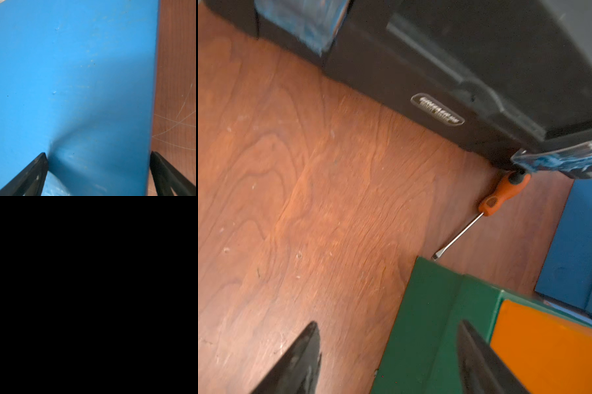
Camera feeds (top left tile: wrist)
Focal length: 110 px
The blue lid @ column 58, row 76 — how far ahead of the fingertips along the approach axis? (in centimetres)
3.3 cm
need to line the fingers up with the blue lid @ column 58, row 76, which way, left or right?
left
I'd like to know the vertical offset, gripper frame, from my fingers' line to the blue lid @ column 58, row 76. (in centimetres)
5.9 cm up
